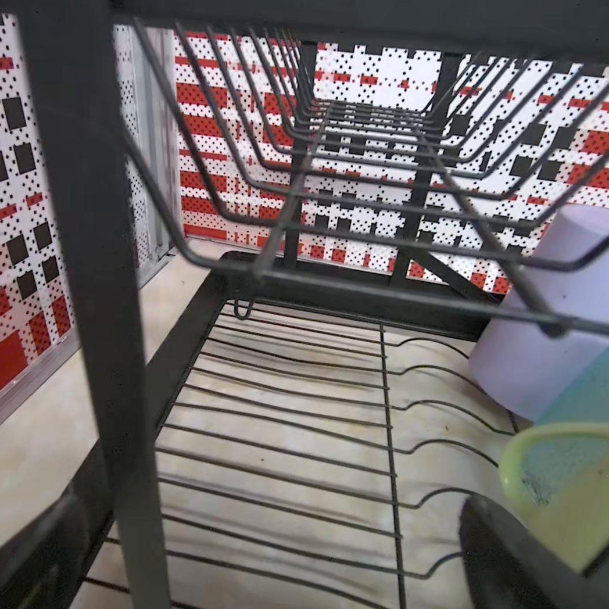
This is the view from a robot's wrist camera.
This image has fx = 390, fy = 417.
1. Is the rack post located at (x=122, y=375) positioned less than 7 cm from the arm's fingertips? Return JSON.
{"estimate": true}
